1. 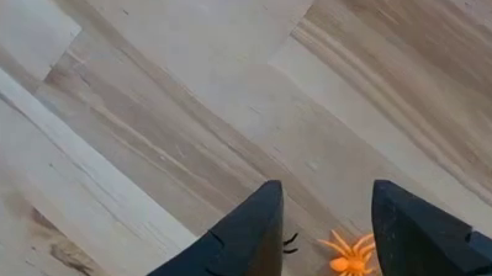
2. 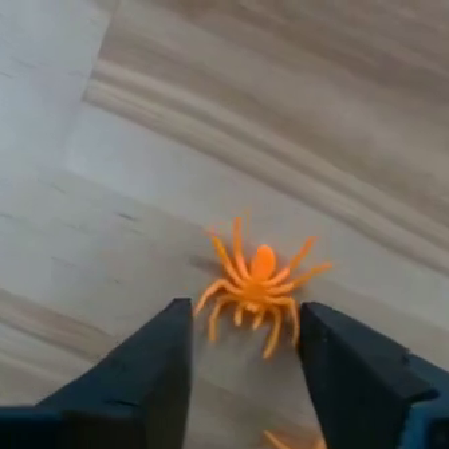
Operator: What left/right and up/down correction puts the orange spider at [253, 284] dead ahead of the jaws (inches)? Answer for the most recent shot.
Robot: Left by 0.0 inches; up by 0.4 inches.
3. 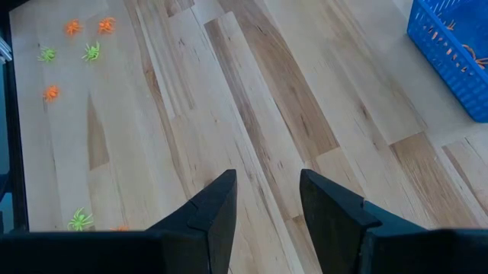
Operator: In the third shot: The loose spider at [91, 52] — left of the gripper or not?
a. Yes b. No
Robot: a
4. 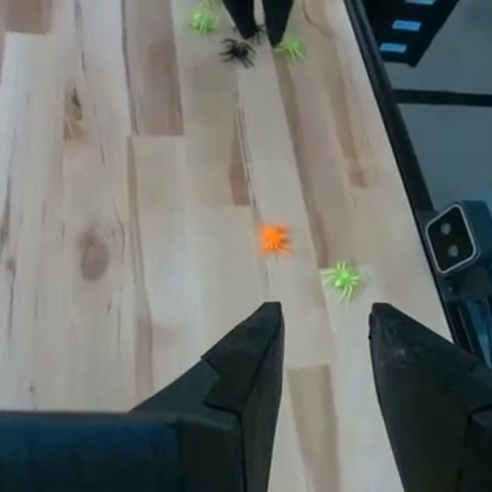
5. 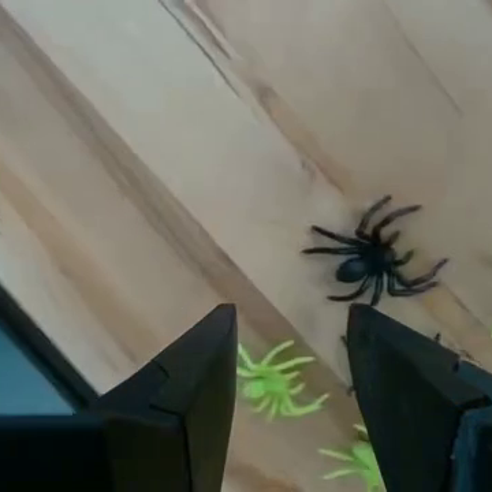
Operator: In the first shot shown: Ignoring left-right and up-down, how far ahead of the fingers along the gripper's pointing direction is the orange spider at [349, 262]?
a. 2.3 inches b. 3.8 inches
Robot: a
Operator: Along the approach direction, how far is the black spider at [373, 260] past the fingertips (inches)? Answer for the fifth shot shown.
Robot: 0.5 inches.
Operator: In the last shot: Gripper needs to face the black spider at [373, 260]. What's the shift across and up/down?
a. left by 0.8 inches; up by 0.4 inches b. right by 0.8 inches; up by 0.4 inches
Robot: b
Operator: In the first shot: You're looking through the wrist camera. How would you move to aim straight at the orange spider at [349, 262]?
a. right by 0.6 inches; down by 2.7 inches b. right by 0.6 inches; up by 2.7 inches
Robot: a
